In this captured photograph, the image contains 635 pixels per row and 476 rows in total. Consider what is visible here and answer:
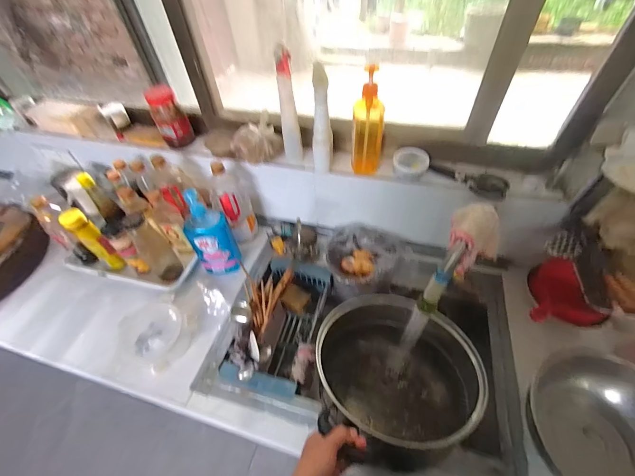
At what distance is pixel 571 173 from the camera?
0.69 m

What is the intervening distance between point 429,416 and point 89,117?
4.351 ft

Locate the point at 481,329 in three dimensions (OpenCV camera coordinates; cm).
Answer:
(42.3, 23.6, 74.3)

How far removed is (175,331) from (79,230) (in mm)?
410

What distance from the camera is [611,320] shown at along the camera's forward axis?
2.407 feet

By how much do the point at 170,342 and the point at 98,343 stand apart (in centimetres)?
30.0

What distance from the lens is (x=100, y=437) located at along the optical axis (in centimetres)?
143.7

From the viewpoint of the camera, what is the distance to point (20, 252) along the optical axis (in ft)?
3.06

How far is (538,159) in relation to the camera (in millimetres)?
721

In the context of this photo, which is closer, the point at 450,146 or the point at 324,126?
the point at 324,126

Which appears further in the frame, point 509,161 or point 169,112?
point 169,112

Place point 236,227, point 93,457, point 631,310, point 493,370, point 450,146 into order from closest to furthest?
point 631,310 < point 493,370 < point 450,146 < point 236,227 < point 93,457

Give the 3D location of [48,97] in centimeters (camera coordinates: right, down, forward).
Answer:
(-102.5, -53.6, 109.8)

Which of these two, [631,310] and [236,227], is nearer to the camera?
[631,310]

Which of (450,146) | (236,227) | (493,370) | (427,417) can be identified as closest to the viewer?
(427,417)

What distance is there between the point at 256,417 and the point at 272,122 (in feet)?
2.52

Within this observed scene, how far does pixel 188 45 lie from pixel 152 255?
23.11 inches

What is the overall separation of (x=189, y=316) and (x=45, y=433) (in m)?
1.40

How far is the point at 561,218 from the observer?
28.05 inches

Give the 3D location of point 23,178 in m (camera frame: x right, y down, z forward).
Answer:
(-1.071, -0.216, 1.053)

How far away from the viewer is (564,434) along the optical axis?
63.6 cm

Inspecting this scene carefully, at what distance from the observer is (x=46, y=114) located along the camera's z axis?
1.06 m

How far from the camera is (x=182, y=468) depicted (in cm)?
129.9
